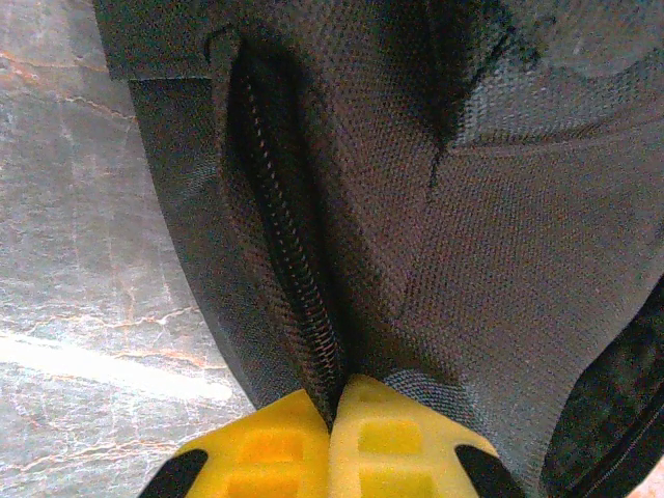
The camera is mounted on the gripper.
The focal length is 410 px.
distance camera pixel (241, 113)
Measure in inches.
About 2.7 inches.
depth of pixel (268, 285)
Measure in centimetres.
About 7.6 centimetres.
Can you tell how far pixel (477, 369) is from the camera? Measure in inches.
About 4.1 inches.
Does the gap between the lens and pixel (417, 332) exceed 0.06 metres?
Yes.
